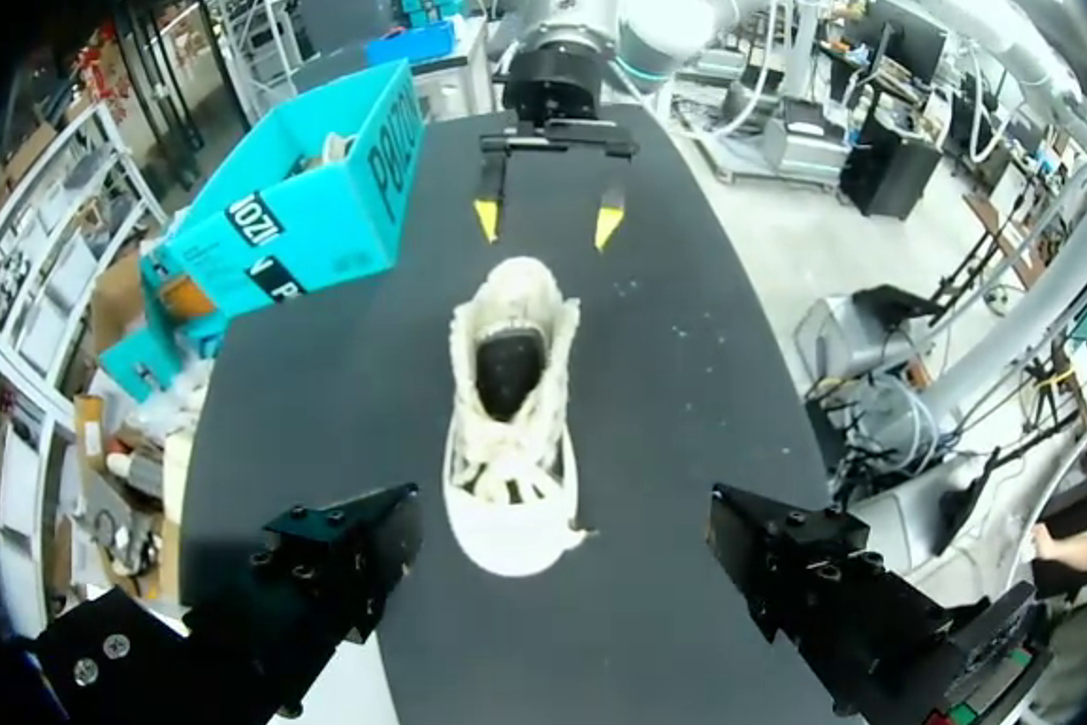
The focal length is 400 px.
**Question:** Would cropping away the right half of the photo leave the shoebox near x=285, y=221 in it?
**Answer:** yes

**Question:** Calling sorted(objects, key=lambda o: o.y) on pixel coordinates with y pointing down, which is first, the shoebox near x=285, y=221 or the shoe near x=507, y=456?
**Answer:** the shoebox

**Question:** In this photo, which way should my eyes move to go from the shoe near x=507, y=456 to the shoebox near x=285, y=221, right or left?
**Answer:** left

